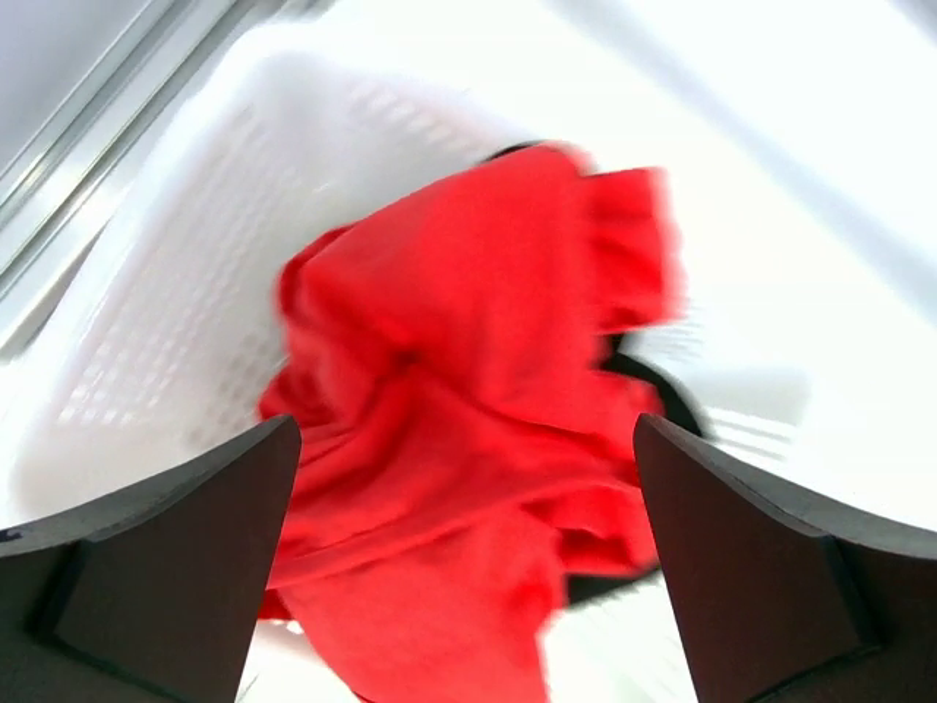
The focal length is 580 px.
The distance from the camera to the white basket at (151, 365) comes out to 301 mm.
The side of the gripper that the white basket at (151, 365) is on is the left.
